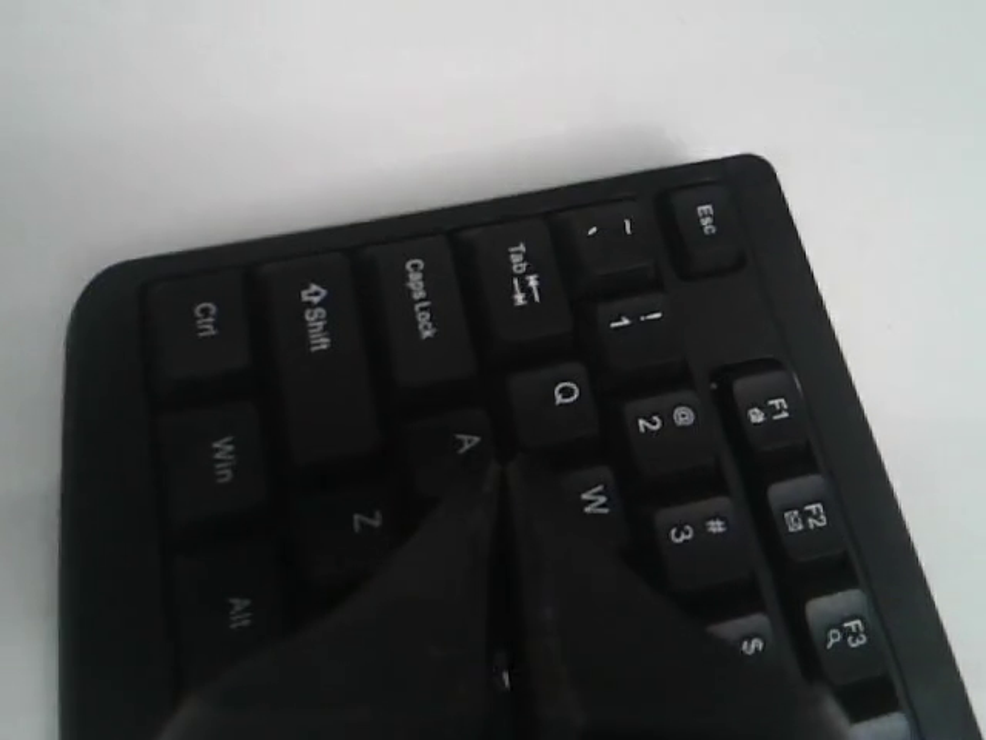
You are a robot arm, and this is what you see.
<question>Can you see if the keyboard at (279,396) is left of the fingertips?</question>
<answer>Yes.</answer>
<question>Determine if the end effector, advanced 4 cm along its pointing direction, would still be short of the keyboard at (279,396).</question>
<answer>No.</answer>
